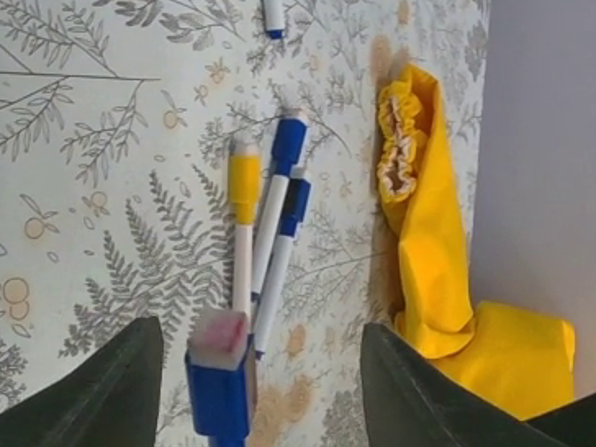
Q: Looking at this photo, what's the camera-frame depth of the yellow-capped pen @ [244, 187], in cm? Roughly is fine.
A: It's about 36 cm away.
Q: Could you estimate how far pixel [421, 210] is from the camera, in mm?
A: 515 mm, roughly.
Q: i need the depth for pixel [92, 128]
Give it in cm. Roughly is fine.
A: Somewhere near 28 cm.
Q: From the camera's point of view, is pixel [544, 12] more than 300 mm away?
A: yes
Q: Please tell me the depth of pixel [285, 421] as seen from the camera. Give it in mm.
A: About 427 mm from the camera.
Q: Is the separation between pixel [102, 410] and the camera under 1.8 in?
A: no
